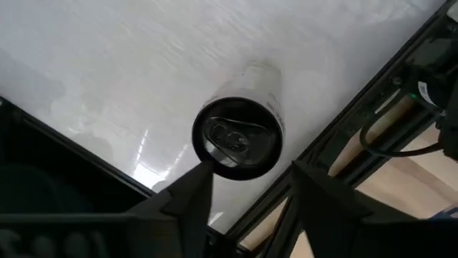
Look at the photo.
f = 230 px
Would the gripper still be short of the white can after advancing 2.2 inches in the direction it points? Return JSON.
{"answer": false}
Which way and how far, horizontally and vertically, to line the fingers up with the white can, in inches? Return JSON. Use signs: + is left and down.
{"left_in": 0.2, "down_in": -0.3}
